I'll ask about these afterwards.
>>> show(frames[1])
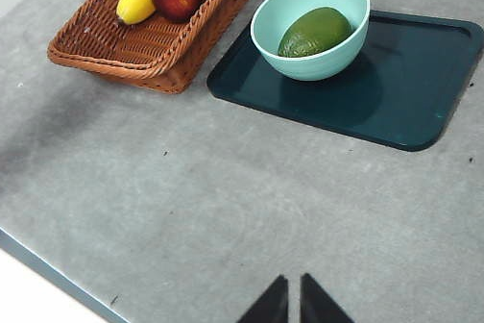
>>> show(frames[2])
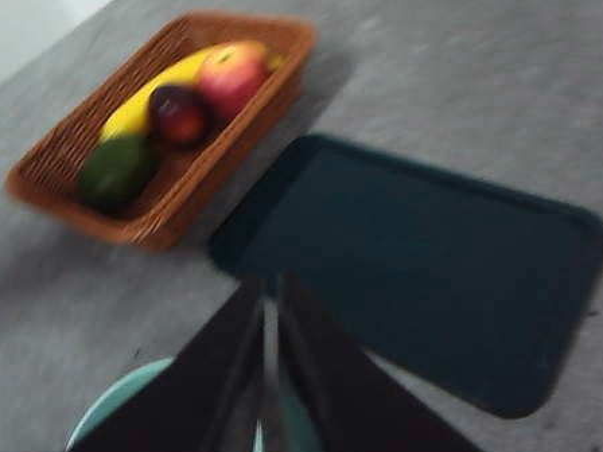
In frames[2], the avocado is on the left.
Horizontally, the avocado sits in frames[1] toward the right.
